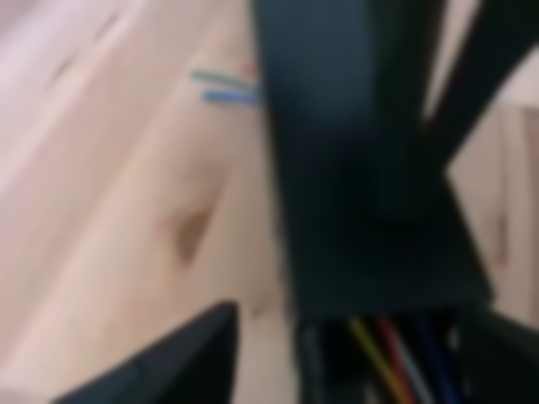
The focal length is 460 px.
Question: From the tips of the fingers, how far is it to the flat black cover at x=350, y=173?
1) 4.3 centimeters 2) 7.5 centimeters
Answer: 1

